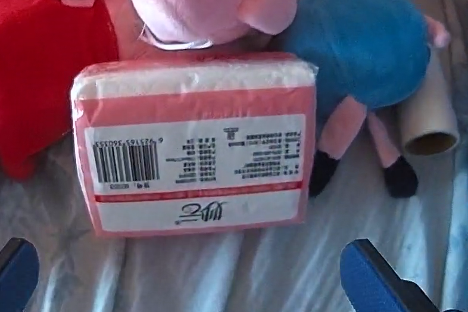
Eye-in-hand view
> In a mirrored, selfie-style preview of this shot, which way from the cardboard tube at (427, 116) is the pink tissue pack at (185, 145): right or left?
right
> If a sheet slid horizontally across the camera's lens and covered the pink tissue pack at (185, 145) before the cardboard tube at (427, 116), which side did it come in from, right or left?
left
